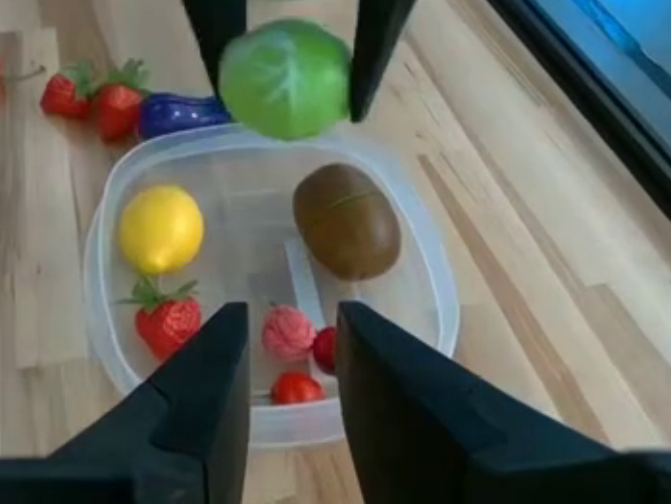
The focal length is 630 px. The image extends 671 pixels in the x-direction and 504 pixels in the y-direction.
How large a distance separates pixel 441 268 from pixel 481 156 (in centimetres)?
10.5

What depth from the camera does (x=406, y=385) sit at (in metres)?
0.076

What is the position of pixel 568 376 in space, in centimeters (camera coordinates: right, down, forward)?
(12.0, 6.4, 35.0)

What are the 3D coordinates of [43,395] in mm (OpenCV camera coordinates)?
(-140, 69, 286)

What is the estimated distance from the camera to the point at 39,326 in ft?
1.000

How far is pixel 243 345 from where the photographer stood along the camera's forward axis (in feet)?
0.287

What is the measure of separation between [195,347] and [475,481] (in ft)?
0.137

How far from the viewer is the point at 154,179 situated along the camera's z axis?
377 mm

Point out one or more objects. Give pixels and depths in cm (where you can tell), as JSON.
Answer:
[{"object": "brown kiwi", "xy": [347, 220], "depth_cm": 32.6}, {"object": "yellow lemon", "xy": [160, 229], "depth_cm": 31.3}, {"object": "clear tupperware", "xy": [433, 289]}, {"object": "strawberry", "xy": [170, 320], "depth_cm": 30.3}]

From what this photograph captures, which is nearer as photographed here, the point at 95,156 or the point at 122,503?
the point at 122,503

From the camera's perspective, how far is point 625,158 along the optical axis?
46.3 cm

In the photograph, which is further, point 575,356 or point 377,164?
point 377,164

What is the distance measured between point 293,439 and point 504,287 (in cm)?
15.5

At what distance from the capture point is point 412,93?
0.470 meters

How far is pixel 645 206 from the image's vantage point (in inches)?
17.36

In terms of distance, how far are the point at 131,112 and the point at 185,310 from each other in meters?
0.146

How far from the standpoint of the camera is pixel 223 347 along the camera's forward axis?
86 millimetres

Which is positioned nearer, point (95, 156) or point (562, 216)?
point (95, 156)
